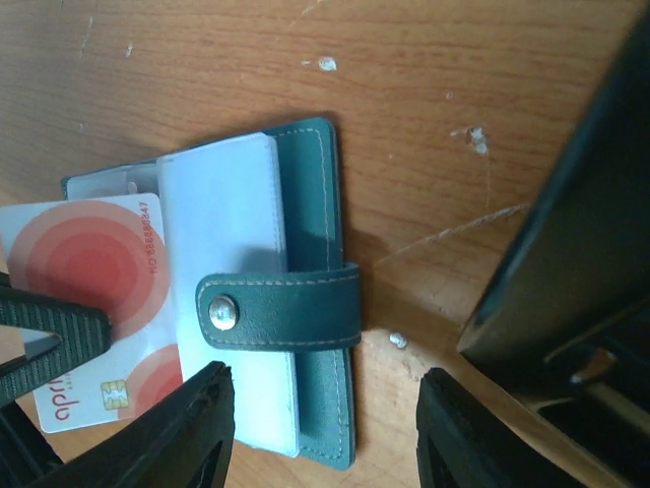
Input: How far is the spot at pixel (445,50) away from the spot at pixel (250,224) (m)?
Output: 0.068 m
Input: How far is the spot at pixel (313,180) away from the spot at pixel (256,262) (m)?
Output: 0.029 m
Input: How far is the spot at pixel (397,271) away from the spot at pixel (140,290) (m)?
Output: 0.099 m
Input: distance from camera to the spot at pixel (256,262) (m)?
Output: 0.116 m
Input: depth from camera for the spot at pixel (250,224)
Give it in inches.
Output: 4.6 in
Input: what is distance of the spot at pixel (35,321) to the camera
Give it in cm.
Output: 13.3 cm
